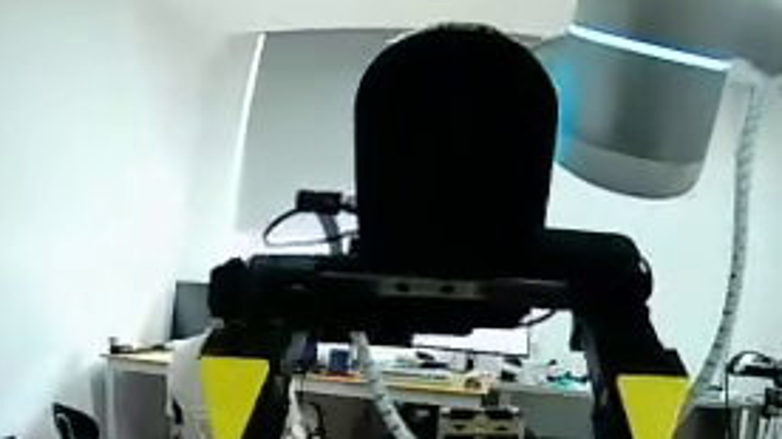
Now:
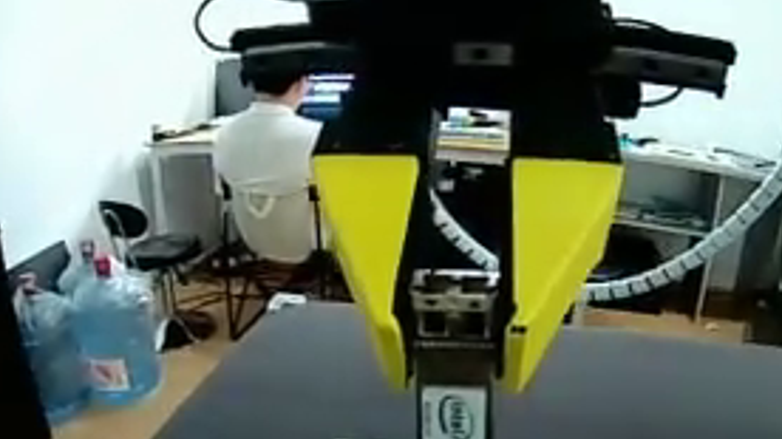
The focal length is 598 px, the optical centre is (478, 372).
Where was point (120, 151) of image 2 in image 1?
[77, 355]
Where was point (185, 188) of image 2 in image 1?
[137, 406]
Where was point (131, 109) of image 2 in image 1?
[93, 312]
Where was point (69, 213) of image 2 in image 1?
[22, 409]
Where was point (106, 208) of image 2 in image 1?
[59, 411]
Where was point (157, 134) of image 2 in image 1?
[114, 347]
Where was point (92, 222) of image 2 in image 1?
[44, 422]
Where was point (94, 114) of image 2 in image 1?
[57, 314]
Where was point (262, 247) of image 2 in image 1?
out of view
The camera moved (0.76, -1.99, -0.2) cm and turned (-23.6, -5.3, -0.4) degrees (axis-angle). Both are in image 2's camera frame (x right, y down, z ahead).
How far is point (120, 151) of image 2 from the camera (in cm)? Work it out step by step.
In image 1: (77, 355)
Lens distortion: too large to triangulate
Estimated depth ≈ 219.8 cm
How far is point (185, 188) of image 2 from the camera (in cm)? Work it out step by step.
In image 1: (137, 406)
Lens distortion: too large to triangulate
Estimated depth ≈ 258.9 cm
